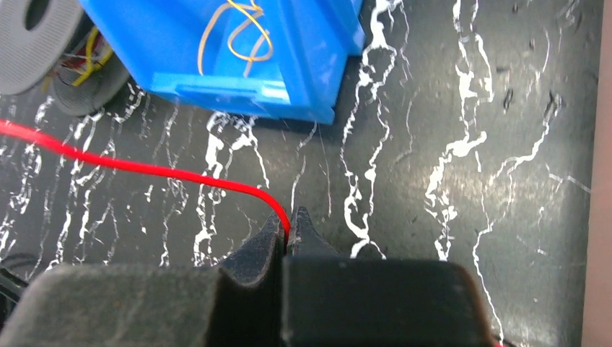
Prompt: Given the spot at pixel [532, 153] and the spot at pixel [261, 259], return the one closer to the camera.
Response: The spot at pixel [261, 259] is closest.

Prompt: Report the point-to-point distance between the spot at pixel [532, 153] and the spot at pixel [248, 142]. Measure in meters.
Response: Best guess: 0.193 meters.

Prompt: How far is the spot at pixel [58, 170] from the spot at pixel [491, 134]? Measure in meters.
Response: Around 0.455 meters.

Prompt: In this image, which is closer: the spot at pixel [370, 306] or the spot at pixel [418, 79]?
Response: It looks like the spot at pixel [370, 306] is nearer.

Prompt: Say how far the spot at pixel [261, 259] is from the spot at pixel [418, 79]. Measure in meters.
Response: That's roughly 0.170 meters.

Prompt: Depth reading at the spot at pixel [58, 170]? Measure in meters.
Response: Somewhere near 0.377 meters.

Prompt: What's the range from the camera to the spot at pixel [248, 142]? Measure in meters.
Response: Roughly 0.257 meters.

